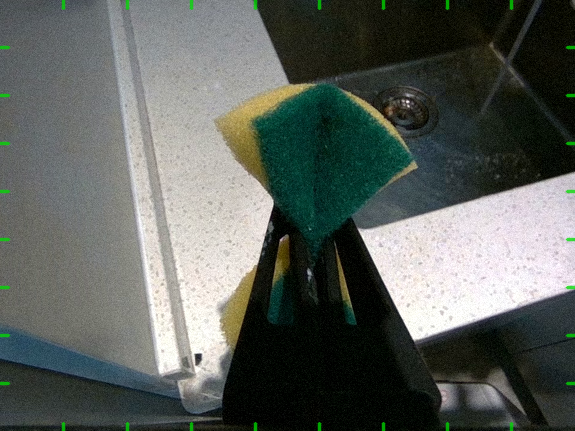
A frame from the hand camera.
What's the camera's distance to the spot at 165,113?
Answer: Around 41.0 centimeters
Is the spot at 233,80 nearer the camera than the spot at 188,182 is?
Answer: No
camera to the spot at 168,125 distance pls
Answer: Around 40.3 centimeters
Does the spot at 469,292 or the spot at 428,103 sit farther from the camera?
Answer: The spot at 428,103
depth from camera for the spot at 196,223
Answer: Around 34.6 centimeters
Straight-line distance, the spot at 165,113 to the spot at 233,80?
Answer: Around 8.5 centimeters
